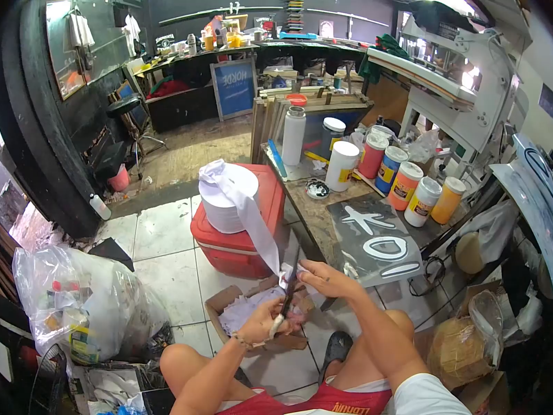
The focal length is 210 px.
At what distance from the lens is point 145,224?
113.2cm

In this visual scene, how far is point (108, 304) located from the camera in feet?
1.45

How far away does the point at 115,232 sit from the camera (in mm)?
1090

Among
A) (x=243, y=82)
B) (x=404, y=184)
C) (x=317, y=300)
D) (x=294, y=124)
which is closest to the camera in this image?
(x=404, y=184)

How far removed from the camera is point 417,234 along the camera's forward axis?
643 millimetres

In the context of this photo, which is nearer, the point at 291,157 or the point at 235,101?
the point at 291,157

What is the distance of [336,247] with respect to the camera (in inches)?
24.70

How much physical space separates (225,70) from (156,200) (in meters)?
1.45

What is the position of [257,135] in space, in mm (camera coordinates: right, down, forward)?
(-112, -432, 1232)

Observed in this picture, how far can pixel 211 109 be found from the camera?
192.7 centimetres

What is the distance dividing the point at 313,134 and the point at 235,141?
105.7 cm

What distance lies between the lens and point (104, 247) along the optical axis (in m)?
1.01

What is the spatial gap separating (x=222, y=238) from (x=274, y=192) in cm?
28.8

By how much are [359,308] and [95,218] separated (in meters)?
1.60

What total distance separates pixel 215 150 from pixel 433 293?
186.5 cm

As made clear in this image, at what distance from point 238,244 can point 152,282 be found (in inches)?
22.95

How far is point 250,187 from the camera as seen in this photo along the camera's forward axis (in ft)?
2.22

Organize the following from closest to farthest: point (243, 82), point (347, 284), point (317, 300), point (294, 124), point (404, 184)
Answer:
1. point (347, 284)
2. point (404, 184)
3. point (294, 124)
4. point (317, 300)
5. point (243, 82)

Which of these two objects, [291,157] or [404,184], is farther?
[291,157]

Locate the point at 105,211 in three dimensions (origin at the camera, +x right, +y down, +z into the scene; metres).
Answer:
(-1.182, 0.028, 1.123)

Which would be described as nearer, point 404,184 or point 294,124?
point 404,184

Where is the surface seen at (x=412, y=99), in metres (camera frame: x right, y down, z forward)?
(0.691, -0.547, 0.818)

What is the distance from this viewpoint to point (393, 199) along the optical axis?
71.9 cm
